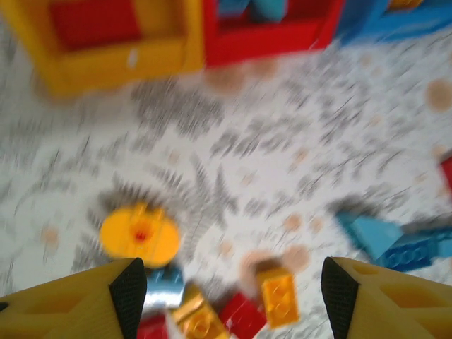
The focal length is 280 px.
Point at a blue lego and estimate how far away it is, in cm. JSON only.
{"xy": [165, 289], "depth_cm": 22.4}
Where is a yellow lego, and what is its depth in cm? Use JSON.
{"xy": [277, 280], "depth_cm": 25.8}
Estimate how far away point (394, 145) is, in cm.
30.9
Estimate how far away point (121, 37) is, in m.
0.227
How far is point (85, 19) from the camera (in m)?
0.217
